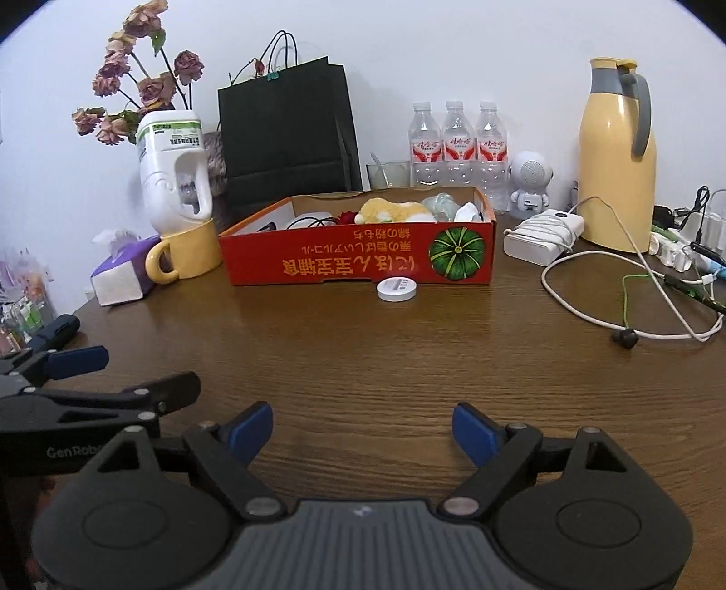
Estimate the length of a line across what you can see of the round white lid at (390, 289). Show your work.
Actual size ≈ 4.0 cm
Opposite edges: (376, 289), (416, 289)
Size in the image = 416 - 376 = 40 px
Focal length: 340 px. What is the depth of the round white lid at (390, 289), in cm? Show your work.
Distance = focal length * actual size / size in the image = 340 * 4.0 / 40 = 34.0 cm
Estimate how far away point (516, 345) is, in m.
0.254
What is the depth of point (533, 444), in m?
0.079
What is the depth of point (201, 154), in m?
0.453
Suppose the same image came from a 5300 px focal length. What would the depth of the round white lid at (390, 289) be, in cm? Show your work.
Distance = focal length * actual size / size in the image = 5300 * 4.0 / 40 = 530.0 cm
